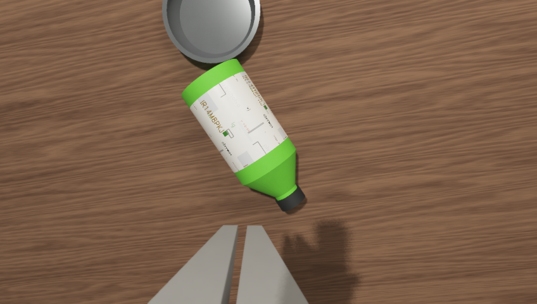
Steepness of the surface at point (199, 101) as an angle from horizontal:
25°
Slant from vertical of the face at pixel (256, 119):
53°
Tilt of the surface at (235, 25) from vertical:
90°
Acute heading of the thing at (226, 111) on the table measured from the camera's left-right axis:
56°
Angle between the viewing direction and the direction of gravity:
11°
